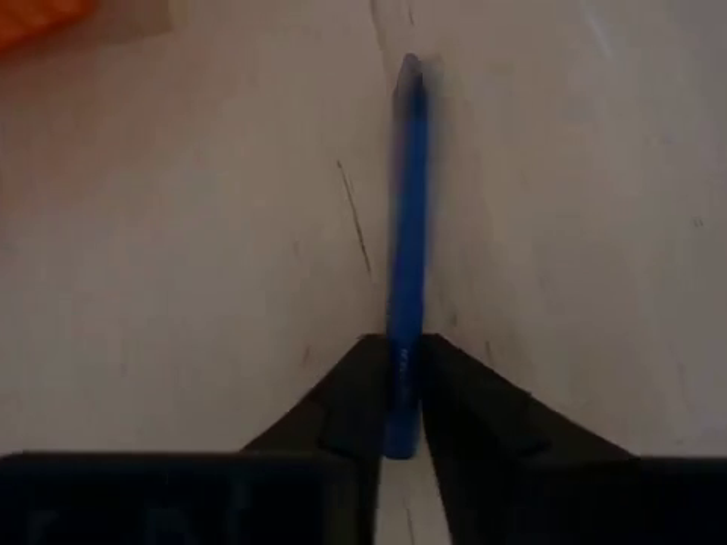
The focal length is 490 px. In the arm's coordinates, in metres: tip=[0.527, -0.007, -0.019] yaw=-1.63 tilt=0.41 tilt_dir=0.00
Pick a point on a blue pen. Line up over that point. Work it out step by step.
Blue pen: at (408, 280)
Going straight down, the gripper lands at: (410, 362)
Error right in the image ≈ -0.002 m
Error up in the image ≈ 0.017 m
Image right, in the arm's axes = (cos(yaw), sin(yaw)) = (cos(-1.63), sin(-1.63)) = (-0.059, -0.998)
Image up, in the arm's axes = (-sin(yaw), cos(yaw)) = (0.998, -0.059)
Move = error right * image right + error up * image up = -0.002 * (-0.059, -0.998) + 0.017 * (0.998, -0.059) = (0.017, 0.001) m
Goal = tip + move = (0.527, -0.007) + (0.017, 0.001) = (0.544, -0.006) m
Distance to move = sqrt(0.017^2 + 0.001^2) = 0.017 m
Lined up before the move (within 0.02 m)? 0.017 < 0.02, so yes
